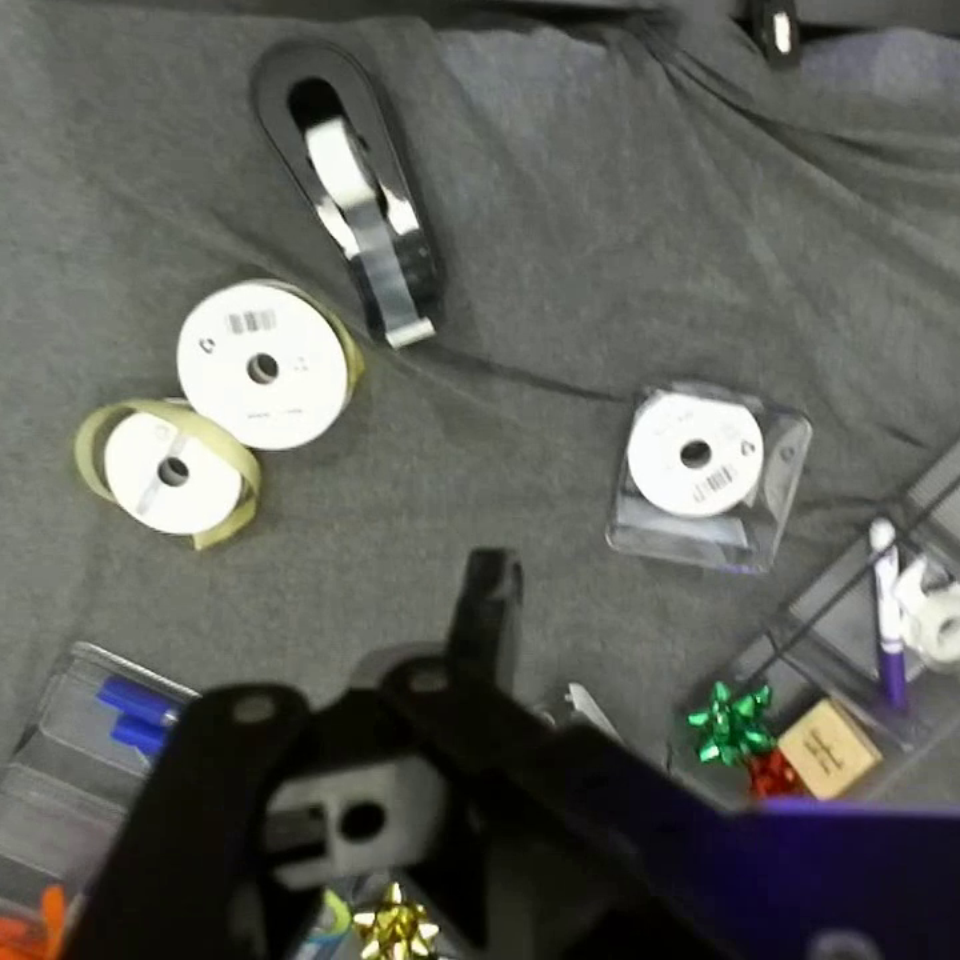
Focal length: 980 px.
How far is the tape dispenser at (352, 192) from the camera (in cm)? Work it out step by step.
Actual size ≈ 5.6 cm
Opposite edges: (316, 212), (404, 165)
Size in the image = √((404 − 316)² + (212 − 165)²) = 100 px
Depth = focal length × actual size ÷ size in the image = 980 × 5.6 ÷ 100 = 54.9 cm
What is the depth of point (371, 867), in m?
0.115
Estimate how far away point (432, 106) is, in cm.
56.2
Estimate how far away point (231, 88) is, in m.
0.556
